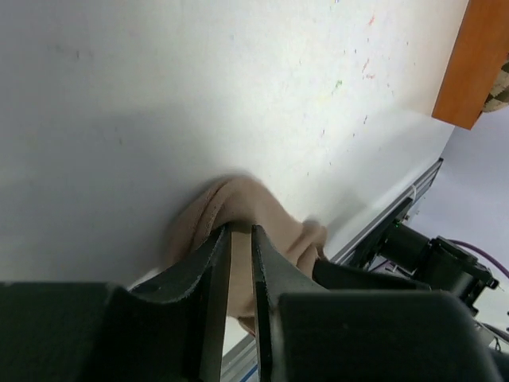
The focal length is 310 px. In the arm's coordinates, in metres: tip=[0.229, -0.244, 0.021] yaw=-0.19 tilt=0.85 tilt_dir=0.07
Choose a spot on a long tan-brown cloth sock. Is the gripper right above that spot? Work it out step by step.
Long tan-brown cloth sock: at (239, 200)
Where the gripper would land: (219, 215)
Error right in the image: about 0.008 m
Error up in the image: about 0.009 m
Image right, in the arm's axes = (cos(yaw), sin(yaw)) = (cos(-0.19), sin(-0.19)) = (0.982, -0.189)
Image up, in the arm's axes = (-sin(yaw), cos(yaw)) = (0.189, 0.982)
Move = error right * image right + error up * image up = 0.008 * (0.982, -0.189) + 0.009 * (0.189, 0.982) = (0.010, 0.007) m
Goal = tip + move = (0.229, -0.244) + (0.010, 0.007) = (0.239, -0.237) m
Distance to move = sqrt(0.010^2 + 0.007^2) = 0.012 m
Lined up (within 0.02 m)? 0.012 < 0.02, so yes
